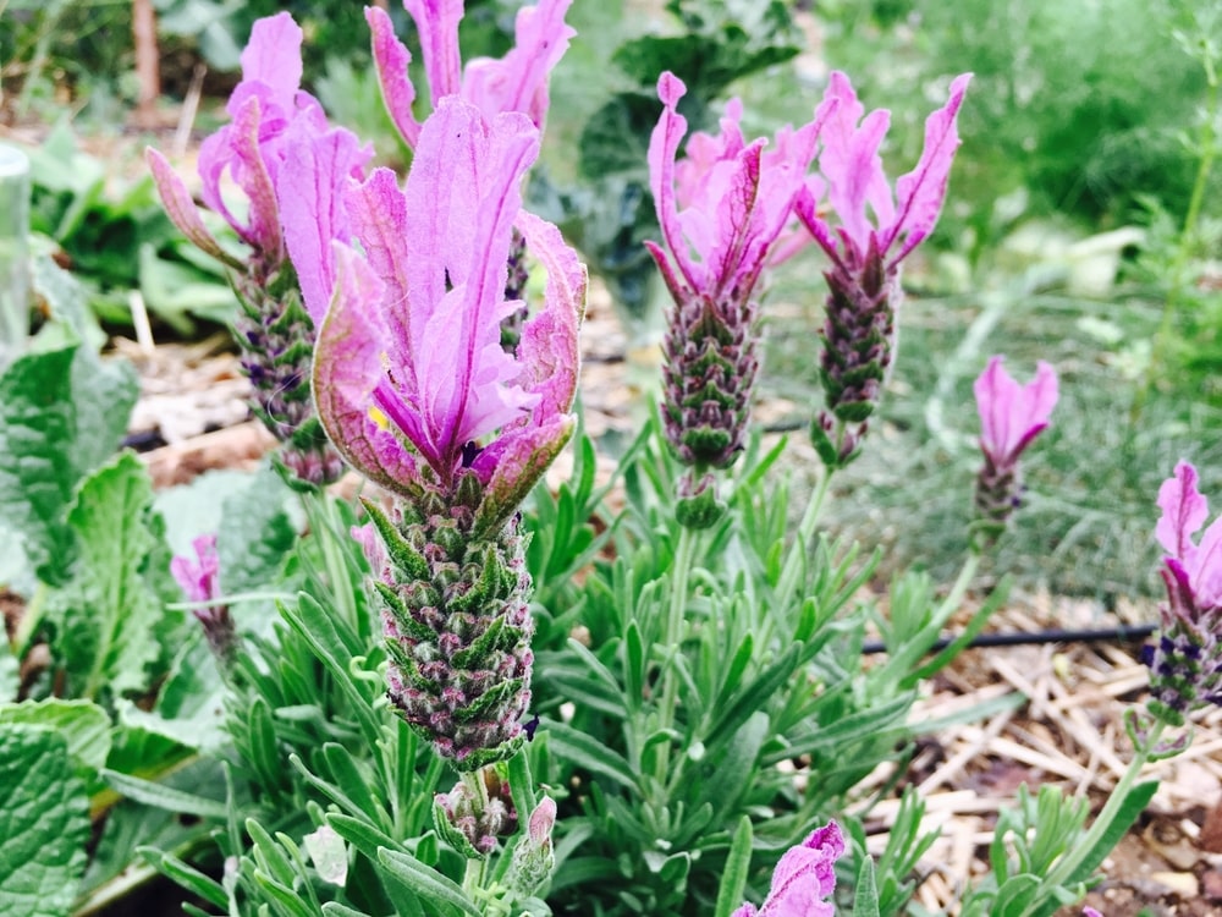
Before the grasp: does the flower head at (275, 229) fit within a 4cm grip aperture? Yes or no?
Yes.

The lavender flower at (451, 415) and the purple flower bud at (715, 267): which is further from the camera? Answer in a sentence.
As for the lavender flower at (451, 415) and the purple flower bud at (715, 267), the farther away is the purple flower bud.

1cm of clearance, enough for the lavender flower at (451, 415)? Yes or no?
No.

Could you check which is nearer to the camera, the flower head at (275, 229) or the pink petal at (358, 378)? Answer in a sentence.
In the comparison between the flower head at (275, 229) and the pink petal at (358, 378), the closer to the camera is the pink petal.

